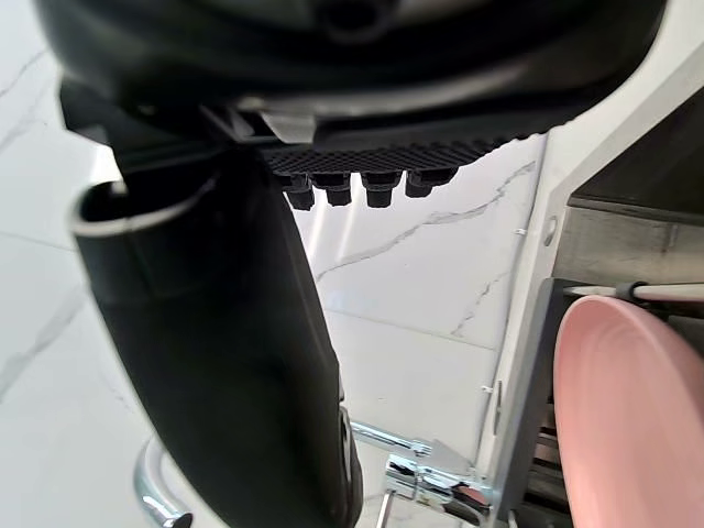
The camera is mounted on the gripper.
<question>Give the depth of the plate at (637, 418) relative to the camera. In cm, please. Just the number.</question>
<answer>16.4</answer>
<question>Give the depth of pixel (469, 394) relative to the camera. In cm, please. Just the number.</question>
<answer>42.9</answer>
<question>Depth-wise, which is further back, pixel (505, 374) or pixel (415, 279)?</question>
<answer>pixel (415, 279)</answer>
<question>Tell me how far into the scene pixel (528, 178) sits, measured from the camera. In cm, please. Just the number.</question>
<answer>42.2</answer>
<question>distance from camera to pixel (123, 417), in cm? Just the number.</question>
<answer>60.4</answer>
